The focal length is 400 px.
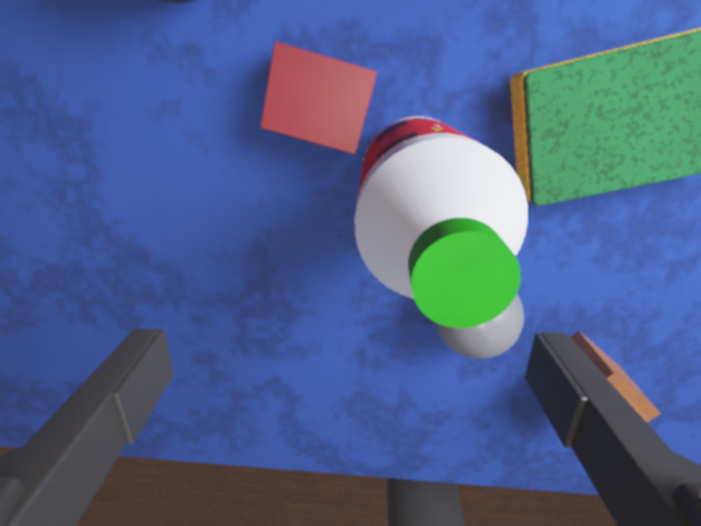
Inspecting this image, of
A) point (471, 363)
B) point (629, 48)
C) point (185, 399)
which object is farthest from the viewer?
point (185, 399)

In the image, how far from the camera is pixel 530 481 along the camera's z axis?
1.197 feet

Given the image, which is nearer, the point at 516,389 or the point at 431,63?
the point at 431,63

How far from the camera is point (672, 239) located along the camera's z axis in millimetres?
268

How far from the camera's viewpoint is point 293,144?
257 mm

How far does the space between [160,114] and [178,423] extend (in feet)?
0.856

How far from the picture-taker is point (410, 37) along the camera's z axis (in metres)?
0.230

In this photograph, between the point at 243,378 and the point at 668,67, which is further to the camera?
the point at 243,378

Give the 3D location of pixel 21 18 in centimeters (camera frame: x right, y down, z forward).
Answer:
(-19.2, -14.3, 23.6)

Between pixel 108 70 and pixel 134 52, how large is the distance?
2.1 cm

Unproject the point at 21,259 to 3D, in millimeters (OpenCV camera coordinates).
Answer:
(-245, -3, 301)

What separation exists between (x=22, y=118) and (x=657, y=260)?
429 millimetres

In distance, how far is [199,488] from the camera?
5.894 ft

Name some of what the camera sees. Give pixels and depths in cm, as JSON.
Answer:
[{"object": "block", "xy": [316, 97], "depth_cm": 21.4}, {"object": "bottle", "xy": [429, 193], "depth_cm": 13.2}, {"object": "sponge", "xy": [609, 119], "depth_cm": 21.5}]

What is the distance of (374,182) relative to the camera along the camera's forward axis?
5.87 inches

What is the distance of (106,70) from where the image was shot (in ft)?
0.804

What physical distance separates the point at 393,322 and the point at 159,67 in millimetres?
228

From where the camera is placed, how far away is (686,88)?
0.680ft
